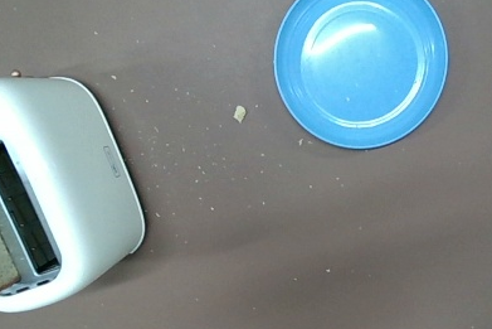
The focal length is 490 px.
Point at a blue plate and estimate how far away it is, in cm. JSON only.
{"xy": [361, 57], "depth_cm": 57.2}
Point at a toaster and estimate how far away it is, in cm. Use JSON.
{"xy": [34, 139], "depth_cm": 44.4}
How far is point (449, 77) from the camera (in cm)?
58.4
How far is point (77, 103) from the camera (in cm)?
53.6
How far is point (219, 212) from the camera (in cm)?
61.7
